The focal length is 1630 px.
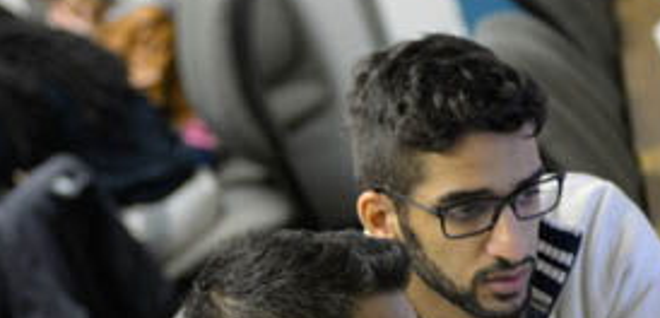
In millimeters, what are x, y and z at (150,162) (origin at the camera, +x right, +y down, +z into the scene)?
(-433, 9, 3927)

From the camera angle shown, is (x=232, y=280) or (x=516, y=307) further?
(x=516, y=307)

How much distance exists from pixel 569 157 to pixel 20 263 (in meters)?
1.22

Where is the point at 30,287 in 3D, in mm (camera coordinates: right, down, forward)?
(-543, 233, 2948)

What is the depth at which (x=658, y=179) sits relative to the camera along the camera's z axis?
2.37 meters

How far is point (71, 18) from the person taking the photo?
4.49 meters

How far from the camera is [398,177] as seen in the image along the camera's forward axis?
5.24 ft

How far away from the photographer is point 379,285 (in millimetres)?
1242

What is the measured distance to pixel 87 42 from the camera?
380 cm

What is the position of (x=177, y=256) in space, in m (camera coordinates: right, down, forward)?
(-0.37, 0.24, 3.93)

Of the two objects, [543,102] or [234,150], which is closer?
[543,102]

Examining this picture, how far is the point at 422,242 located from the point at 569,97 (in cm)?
77

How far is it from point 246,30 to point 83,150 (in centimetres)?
54

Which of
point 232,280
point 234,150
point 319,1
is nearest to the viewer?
point 232,280

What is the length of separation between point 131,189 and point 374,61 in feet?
7.57

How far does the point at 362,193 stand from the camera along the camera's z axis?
1.63 metres

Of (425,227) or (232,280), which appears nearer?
(232,280)

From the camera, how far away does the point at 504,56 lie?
223 cm

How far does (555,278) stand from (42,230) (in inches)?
60.8

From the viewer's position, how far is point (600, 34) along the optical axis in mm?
3253

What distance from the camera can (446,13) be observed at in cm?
524

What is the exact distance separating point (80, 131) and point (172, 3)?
1.29 meters

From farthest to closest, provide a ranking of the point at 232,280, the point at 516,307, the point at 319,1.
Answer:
the point at 319,1
the point at 516,307
the point at 232,280
